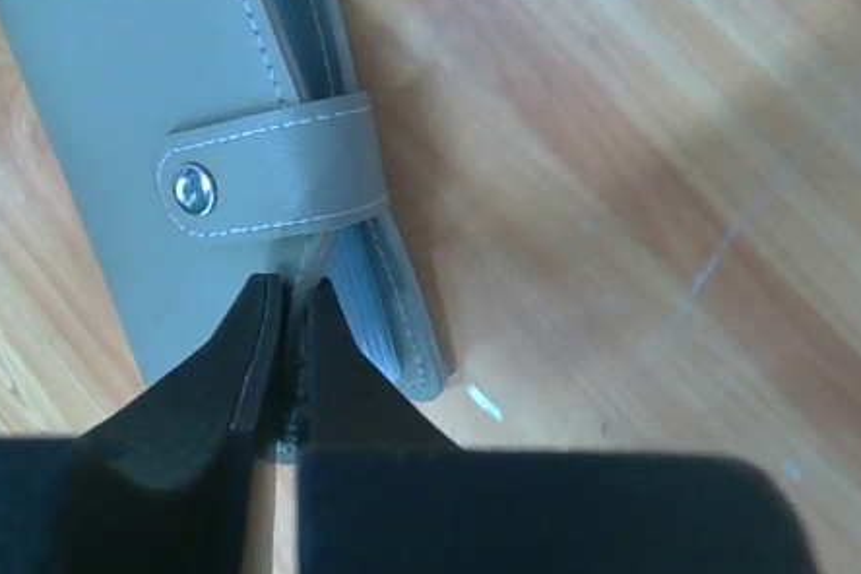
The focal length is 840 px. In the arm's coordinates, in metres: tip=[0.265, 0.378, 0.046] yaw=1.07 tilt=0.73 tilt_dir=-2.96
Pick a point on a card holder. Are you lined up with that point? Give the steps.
Card holder: at (125, 94)
Where the gripper would land if lowered vertically: (359, 247)
Offset right in the image ~ -0.040 m
Offset up in the image ~ 0.032 m
Image right, in the arm's axes = (cos(yaw), sin(yaw)) = (cos(1.07), sin(1.07)) = (0.480, 0.877)
Image up, in the arm's axes = (-sin(yaw), cos(yaw)) = (-0.877, 0.480)
Move = offset right * image right + offset up * image up = -0.040 * (0.480, 0.877) + 0.032 * (-0.877, 0.480) = (-0.047, -0.020) m
New position = tip + move = (0.265, 0.378) + (-0.047, -0.020) = (0.218, 0.358) m
Length of the move = sqrt((-0.047)**2 + (-0.020)**2) = 0.051 m
Lined up (within 0.02 m)? 0.051 >= 0.02, so no
